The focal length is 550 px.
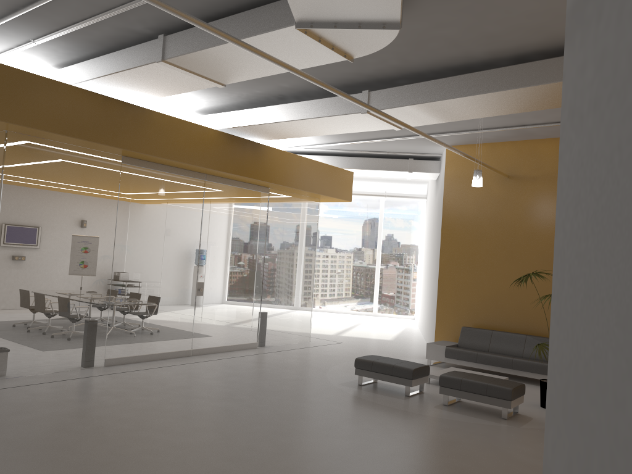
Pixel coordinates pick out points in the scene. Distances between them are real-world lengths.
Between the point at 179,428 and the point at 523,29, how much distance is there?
18.4 ft

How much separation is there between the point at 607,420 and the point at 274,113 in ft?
23.6

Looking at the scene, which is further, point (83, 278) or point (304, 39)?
point (83, 278)

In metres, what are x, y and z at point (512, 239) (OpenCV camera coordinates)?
(3.86, 0.04, 10.73)

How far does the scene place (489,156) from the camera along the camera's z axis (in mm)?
11143

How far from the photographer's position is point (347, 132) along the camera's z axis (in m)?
9.12

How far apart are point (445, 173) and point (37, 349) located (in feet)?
27.4

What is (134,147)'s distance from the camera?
8.17 meters

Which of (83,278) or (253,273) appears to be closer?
(83,278)

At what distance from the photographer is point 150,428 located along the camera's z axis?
5.70 m

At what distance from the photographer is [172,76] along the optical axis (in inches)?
279

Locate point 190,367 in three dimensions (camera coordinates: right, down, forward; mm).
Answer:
(-2022, 2101, 8811)

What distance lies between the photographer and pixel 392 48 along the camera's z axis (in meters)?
6.67

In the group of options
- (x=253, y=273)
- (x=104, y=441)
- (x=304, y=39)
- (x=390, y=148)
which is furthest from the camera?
(x=390, y=148)

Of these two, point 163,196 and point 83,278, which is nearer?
point 83,278

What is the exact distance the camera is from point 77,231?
802 cm

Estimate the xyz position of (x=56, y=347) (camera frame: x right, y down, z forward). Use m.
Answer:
(-3.71, 1.58, 7.83)

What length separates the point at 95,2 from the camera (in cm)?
597

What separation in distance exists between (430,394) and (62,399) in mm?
5003

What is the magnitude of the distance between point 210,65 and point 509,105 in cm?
385

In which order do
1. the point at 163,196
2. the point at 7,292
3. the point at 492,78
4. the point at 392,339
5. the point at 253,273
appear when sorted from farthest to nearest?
the point at 392,339
the point at 253,273
the point at 163,196
the point at 7,292
the point at 492,78

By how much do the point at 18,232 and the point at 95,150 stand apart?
5.46ft

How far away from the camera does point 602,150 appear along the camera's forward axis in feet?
9.51
